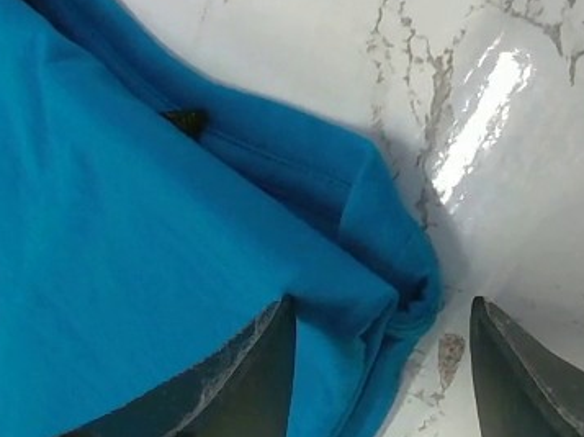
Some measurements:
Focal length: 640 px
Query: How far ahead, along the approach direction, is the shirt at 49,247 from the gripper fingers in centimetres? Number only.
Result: 5.0
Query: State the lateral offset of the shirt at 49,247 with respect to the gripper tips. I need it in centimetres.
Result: left: 10.8
